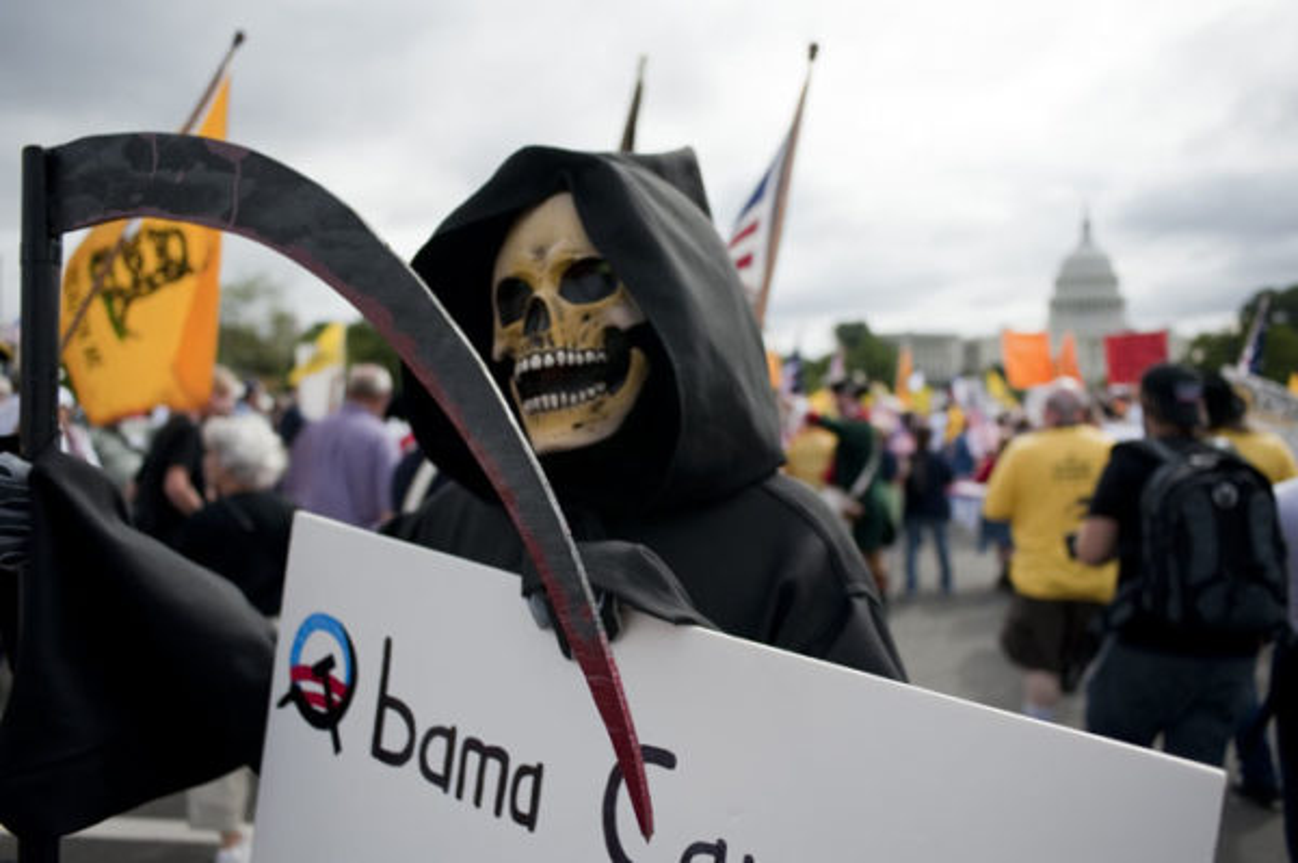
Would you mind estimating how wide the black backpack near <1208, 546> is (feet)? Just the number.

1.2

Would you mind estimating how wide the person wearing backpack near <1180, 576> is (feet)? Just the number.

1.8

Depth reading at the person wearing backpack near <1180, 576> (feet)? Just the number.

10.9

